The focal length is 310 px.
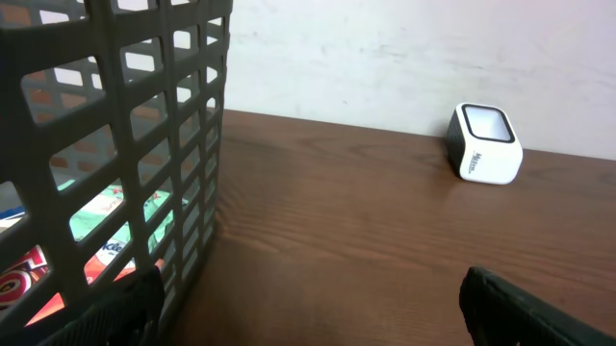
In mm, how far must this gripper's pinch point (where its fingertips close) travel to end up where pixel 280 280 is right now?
209

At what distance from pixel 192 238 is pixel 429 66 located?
1.611 feet

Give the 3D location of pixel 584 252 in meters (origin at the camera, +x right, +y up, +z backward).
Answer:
(0.327, -0.094, -0.367)

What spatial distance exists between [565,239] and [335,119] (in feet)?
1.32

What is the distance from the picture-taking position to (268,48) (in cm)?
56.0

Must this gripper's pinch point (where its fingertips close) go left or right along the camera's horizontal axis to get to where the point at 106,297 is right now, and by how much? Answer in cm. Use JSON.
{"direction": "left", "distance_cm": 4.7}

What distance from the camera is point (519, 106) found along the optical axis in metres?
0.57

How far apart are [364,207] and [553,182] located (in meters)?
0.35

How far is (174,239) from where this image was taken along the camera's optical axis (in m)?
0.20

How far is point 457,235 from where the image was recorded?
370 mm

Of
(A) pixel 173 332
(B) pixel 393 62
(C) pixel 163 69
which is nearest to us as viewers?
(C) pixel 163 69

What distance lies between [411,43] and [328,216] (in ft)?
1.15

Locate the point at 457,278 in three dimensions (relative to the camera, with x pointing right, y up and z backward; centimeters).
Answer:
(15.0, -10.7, -31.6)

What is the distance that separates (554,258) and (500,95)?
0.33m

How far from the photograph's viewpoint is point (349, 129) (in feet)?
1.96

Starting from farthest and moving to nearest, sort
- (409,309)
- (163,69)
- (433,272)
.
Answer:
(433,272) → (409,309) → (163,69)

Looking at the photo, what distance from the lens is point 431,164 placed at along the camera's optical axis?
0.51 meters

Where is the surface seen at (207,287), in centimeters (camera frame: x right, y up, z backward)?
(-9.0, -10.1, -27.5)

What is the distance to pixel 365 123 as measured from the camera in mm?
616

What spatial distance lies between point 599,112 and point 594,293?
41.4 centimetres

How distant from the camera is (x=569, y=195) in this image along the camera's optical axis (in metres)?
0.47

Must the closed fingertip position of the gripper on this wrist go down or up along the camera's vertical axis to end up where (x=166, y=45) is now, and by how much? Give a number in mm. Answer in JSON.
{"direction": "up", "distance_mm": 89}

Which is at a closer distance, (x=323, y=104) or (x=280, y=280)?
(x=280, y=280)

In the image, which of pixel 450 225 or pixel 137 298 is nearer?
pixel 137 298

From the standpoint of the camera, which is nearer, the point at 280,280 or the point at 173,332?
the point at 173,332

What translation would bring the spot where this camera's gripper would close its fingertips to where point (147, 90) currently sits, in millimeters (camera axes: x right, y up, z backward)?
(-66, 68, -33)

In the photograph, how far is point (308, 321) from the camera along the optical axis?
0.851 ft
